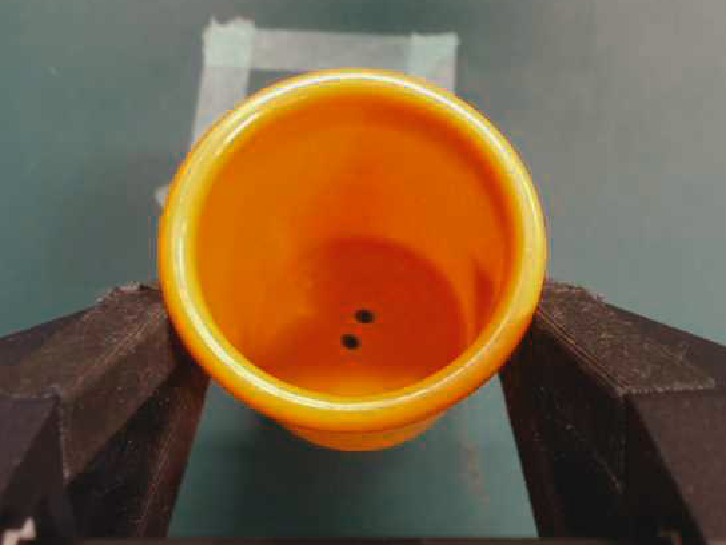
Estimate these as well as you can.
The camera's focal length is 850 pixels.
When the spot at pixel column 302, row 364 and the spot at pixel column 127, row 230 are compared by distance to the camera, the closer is the spot at pixel column 302, row 364.
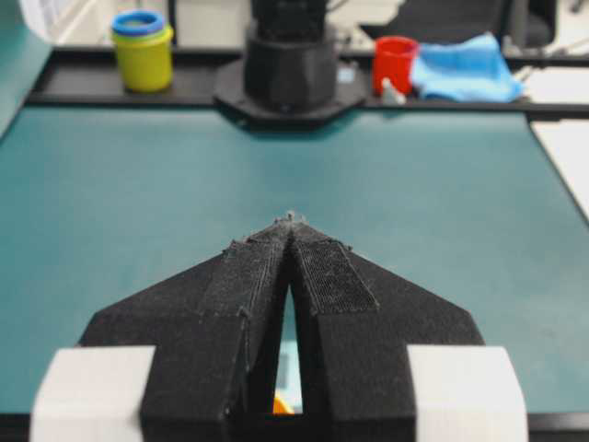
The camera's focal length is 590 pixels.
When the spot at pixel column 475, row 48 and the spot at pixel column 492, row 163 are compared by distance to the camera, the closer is the spot at pixel column 492, row 163.
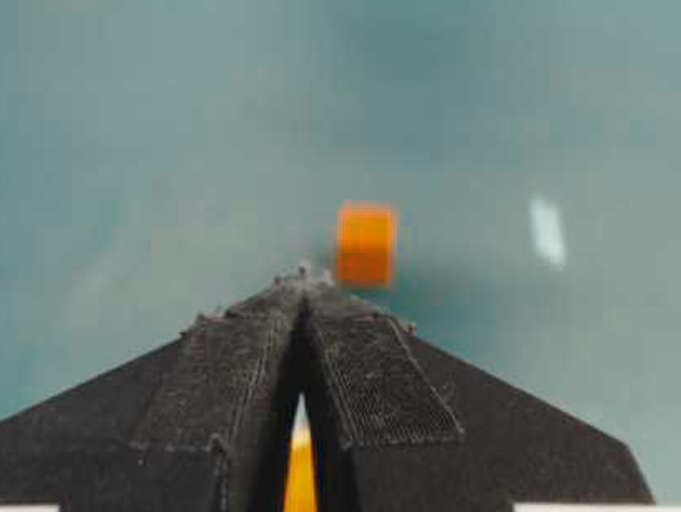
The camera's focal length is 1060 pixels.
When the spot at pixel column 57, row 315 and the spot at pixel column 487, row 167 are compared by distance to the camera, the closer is the spot at pixel column 57, row 315.
